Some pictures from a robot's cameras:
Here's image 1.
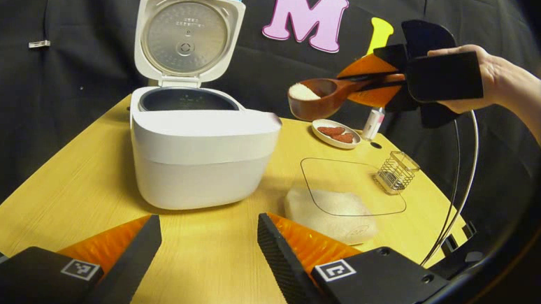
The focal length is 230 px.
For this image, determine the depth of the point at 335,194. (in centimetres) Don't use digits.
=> forty-three centimetres
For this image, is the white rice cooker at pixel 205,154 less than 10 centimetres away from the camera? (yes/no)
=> no
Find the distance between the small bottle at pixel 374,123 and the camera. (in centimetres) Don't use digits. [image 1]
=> eighty-six centimetres
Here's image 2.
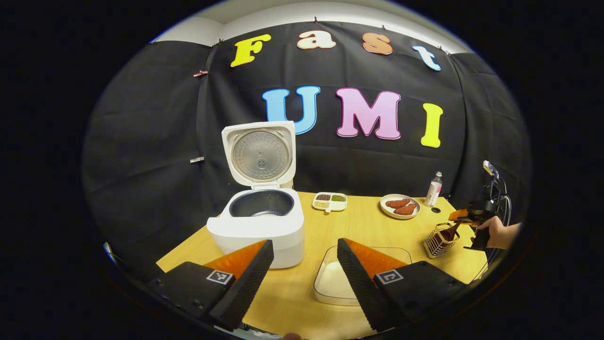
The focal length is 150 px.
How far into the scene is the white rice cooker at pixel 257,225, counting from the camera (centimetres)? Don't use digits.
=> twenty-eight centimetres
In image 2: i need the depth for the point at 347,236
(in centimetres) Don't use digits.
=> forty-six centimetres
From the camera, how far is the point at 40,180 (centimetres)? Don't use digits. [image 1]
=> twenty-five centimetres
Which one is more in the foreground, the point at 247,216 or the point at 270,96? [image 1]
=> the point at 247,216
